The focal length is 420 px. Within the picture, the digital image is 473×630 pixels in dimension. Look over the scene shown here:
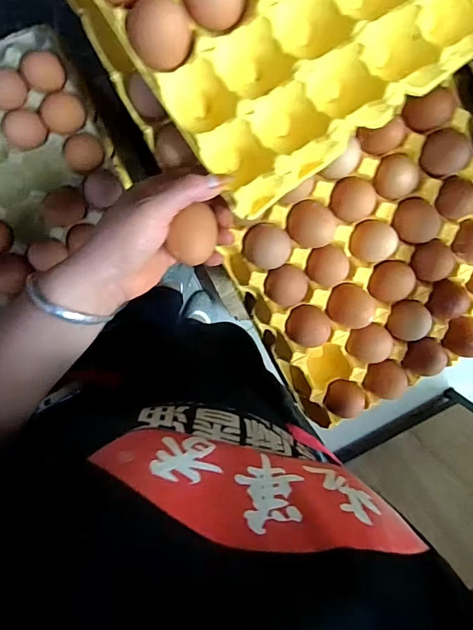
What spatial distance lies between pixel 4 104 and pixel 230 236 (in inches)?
12.50

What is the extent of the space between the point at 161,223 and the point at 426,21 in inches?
11.35

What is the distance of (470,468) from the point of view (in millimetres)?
1204

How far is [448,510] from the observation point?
111.4 centimetres

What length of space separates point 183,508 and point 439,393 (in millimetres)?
1436

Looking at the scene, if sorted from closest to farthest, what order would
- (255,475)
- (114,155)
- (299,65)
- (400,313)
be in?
(255,475)
(299,65)
(400,313)
(114,155)

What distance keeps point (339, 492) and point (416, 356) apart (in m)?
0.264

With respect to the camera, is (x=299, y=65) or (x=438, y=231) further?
(x=438, y=231)

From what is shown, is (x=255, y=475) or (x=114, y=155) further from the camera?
(x=114, y=155)

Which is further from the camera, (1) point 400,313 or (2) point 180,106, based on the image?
(1) point 400,313

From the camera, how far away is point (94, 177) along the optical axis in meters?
0.481

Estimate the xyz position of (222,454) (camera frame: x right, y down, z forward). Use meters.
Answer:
(-0.009, 0.081, 0.260)

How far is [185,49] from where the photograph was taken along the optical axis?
28.5 centimetres

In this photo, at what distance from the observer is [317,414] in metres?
0.498

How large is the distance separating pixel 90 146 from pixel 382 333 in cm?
38.9

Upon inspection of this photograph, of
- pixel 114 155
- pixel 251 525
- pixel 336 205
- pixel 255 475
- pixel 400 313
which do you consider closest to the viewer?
pixel 251 525

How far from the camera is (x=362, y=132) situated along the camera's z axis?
1.305 ft

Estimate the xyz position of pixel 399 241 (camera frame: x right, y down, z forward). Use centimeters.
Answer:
(16.7, -7.8, 42.9)

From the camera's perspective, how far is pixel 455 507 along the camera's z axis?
1.113 meters

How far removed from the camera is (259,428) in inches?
14.11

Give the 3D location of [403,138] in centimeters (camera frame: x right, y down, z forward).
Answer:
(16.2, -17.3, 39.5)

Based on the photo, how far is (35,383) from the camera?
0.325 meters

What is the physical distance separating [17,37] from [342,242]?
435 mm
